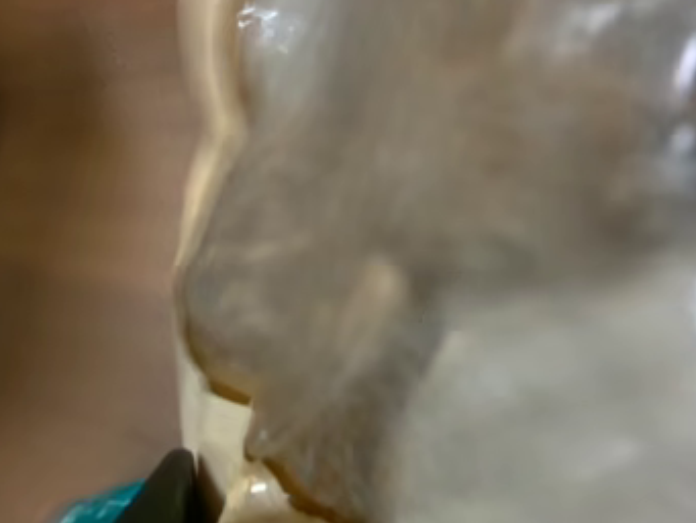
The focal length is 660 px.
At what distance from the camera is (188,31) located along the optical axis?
1.395ft

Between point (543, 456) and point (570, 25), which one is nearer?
point (543, 456)

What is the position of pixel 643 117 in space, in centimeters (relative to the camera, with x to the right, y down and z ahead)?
(11.9, -5.9, 27.8)

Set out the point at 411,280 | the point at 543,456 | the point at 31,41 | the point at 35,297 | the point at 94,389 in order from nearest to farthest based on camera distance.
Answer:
1. the point at 543,456
2. the point at 411,280
3. the point at 94,389
4. the point at 35,297
5. the point at 31,41

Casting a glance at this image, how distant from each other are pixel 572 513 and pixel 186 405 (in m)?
0.19

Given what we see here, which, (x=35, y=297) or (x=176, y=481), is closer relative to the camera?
(x=176, y=481)

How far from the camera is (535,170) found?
29.1 centimetres

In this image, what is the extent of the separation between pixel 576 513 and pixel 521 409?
0.136 ft

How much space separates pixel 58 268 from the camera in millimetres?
424

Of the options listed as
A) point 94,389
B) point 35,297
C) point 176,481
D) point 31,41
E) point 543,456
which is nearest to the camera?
point 176,481

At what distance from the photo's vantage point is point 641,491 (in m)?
0.25

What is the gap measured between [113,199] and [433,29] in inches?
8.88

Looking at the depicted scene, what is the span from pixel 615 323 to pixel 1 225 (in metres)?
0.41

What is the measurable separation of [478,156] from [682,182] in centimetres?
8.1

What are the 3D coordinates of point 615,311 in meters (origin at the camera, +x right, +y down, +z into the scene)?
(0.104, 0.019, 0.273)

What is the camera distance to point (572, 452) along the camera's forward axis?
0.871 feet

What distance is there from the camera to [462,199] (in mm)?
302

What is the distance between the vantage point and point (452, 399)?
0.28 metres

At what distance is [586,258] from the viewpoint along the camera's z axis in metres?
0.28

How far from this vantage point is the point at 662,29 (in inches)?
11.15

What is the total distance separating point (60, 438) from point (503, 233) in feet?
0.92

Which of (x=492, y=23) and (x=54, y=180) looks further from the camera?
(x=54, y=180)

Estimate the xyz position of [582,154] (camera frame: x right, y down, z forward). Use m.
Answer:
(0.097, -0.045, 0.285)
